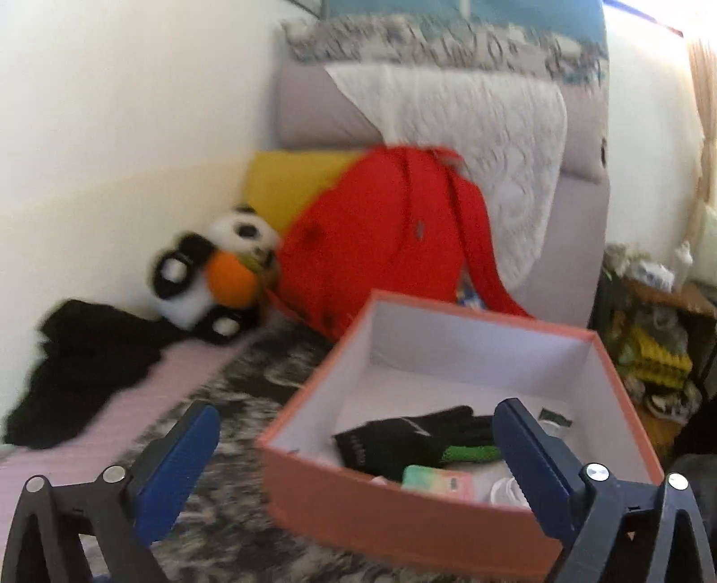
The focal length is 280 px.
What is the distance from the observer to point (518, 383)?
421mm

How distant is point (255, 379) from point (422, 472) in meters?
0.28

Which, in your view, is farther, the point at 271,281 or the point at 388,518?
the point at 271,281

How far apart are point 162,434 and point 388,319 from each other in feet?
1.24

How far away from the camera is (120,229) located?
43.2 cm

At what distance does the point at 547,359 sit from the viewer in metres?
0.39

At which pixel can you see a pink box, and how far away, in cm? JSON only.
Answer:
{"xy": [394, 516], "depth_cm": 17.9}

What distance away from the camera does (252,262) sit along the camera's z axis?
1.765 ft

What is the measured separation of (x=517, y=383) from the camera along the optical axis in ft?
1.38

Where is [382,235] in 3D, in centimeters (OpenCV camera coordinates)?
(5.7, -12.4, 54.4)

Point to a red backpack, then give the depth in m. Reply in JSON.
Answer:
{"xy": [381, 238], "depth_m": 0.542}

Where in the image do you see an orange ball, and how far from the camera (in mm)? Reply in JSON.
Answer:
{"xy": [215, 269], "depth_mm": 501}

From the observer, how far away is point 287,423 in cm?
21.6

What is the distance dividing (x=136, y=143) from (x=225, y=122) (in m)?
0.27

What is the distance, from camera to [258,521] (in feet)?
0.76

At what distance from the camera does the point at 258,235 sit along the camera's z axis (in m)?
0.59

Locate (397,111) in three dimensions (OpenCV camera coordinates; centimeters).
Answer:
(11.3, -47.9, 62.9)

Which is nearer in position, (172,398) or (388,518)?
(388,518)

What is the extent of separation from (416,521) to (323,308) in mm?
370

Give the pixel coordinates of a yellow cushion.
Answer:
(287, 184)

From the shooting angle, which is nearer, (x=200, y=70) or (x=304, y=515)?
(x=304, y=515)
